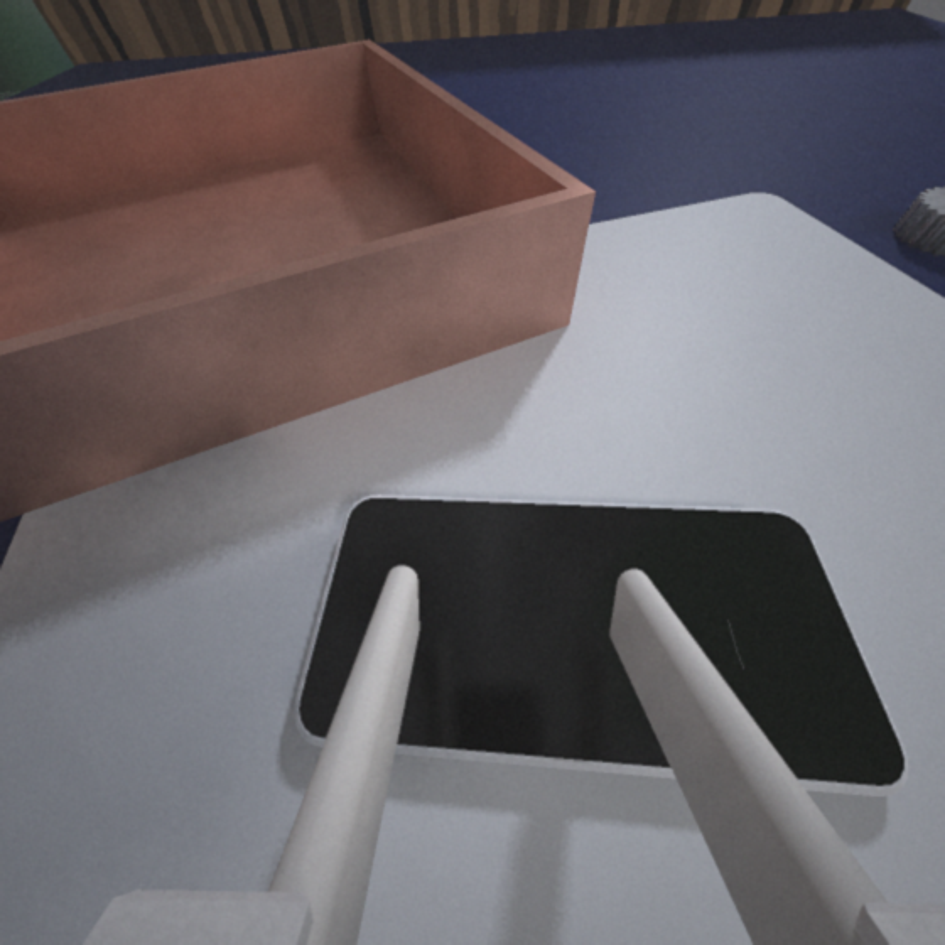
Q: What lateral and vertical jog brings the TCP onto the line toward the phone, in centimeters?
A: right by 1.2 cm, down by 2.2 cm
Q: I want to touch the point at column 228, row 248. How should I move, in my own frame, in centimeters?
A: left by 16.3 cm, up by 11.3 cm, forward by 19.3 cm
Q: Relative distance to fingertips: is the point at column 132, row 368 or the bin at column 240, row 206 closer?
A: the point at column 132, row 368
